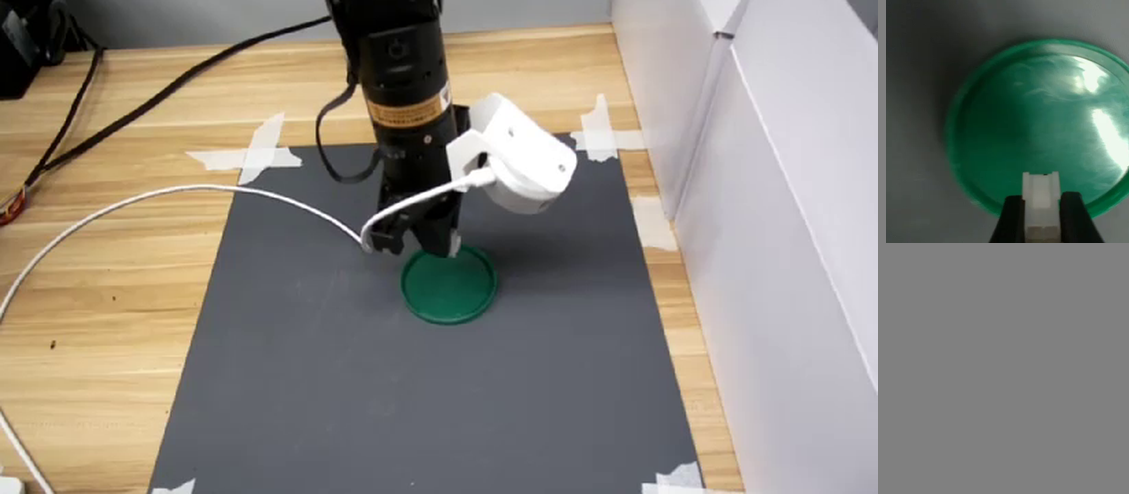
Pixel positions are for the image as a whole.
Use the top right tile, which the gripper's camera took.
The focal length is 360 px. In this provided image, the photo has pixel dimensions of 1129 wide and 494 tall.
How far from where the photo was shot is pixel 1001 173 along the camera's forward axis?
0.510ft

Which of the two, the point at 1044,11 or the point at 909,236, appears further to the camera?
the point at 909,236

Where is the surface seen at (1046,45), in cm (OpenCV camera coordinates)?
(1.4, -2.8, 13.1)

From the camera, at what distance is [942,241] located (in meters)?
0.175

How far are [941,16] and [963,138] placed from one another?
0.048 metres

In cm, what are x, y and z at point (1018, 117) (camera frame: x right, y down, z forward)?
(0.4, -0.2, 14.4)

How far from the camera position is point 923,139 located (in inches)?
6.02

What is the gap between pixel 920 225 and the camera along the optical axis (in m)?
0.172

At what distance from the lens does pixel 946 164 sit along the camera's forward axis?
0.157 metres

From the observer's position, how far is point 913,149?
0.155 metres

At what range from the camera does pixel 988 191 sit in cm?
16.0

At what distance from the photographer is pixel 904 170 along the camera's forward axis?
0.525 ft

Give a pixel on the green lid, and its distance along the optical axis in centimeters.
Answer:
[1049,123], 14.4 centimeters

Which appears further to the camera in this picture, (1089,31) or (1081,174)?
(1081,174)

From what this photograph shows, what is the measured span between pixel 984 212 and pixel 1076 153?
5.2 cm

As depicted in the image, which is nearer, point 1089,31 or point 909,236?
point 1089,31

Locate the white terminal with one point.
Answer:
[1040,199]

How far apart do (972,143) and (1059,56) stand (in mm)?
50

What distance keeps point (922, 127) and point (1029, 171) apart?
0.048 m
